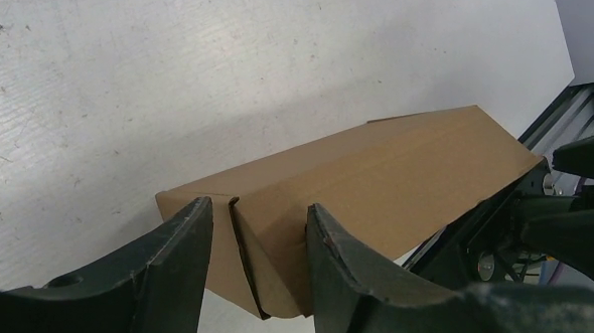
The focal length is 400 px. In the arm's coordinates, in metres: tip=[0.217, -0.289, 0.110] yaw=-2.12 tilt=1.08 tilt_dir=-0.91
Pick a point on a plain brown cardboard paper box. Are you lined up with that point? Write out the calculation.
Plain brown cardboard paper box: at (399, 177)
Where the gripper would land if lowered straight down: (254, 209)
Offset right in the image ≈ 0.073 m
Offset up in the image ≈ 0.014 m
Image right, in the arm's axes = (cos(yaw), sin(yaw)) = (cos(-2.12), sin(-2.12)) = (-0.522, -0.853)
Image up, in the arm's axes = (-sin(yaw), cos(yaw)) = (0.853, -0.522)
Move = offset right · image right + offset up · image up = 0.073 · (-0.522, -0.853) + 0.014 · (0.853, -0.522) = (-0.026, -0.070) m
Target = tip + move = (0.217, -0.289) + (-0.026, -0.070) = (0.191, -0.359) m
Length of the move = √((-0.026)² + (-0.070)²) = 0.075 m
Lined up (within 0.02 m)? 0.075 ≥ 0.02, so no
